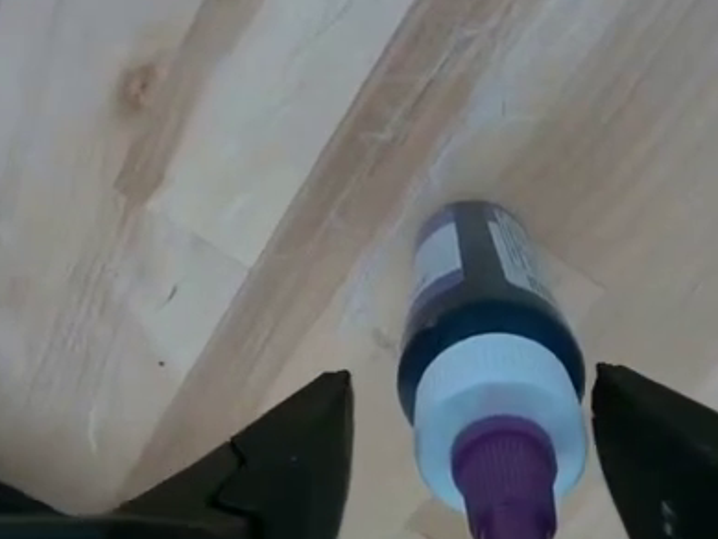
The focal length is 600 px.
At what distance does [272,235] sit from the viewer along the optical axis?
0.634 ft

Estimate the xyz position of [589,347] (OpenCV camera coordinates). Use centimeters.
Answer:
(7.7, 2.6, 19.4)

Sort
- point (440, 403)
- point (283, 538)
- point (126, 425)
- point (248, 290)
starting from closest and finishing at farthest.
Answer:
point (283, 538) < point (440, 403) < point (248, 290) < point (126, 425)

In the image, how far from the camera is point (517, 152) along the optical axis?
17.5cm

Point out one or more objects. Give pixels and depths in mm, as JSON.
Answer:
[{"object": "stray bottle", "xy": [486, 346], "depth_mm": 106}]

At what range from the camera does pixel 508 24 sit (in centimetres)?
16.3

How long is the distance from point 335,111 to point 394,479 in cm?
13.3

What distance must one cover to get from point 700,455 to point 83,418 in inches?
8.47

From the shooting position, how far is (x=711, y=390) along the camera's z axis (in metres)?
0.194

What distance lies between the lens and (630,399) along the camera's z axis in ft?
0.280

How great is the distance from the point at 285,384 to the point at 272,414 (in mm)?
130

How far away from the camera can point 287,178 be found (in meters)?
0.186

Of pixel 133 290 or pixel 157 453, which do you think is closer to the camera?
pixel 133 290

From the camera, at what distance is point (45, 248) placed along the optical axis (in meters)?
0.204

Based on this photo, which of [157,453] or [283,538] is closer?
[283,538]

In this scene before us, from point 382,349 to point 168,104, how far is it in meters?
0.102

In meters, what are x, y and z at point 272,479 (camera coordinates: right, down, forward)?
(-0.009, 0.023, 0.066)

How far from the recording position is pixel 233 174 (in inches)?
7.40
